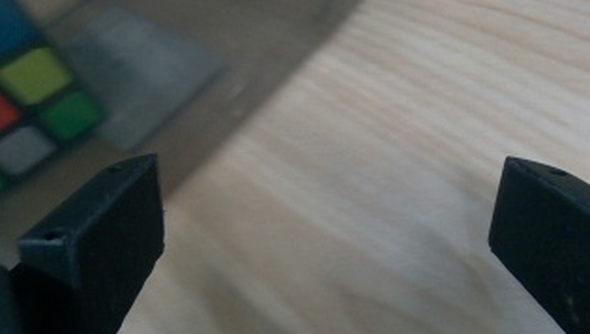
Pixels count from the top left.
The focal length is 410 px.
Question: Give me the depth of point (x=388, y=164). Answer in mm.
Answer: Its depth is about 129 mm.

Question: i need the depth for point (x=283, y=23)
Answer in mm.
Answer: Approximately 169 mm.

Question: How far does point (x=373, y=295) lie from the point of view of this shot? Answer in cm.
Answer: Around 10.8 cm.

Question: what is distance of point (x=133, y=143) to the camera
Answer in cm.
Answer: Roughly 14.3 cm.

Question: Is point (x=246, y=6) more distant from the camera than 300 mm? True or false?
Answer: False.

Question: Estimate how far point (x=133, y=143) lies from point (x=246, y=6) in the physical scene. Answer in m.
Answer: roughly 0.080 m

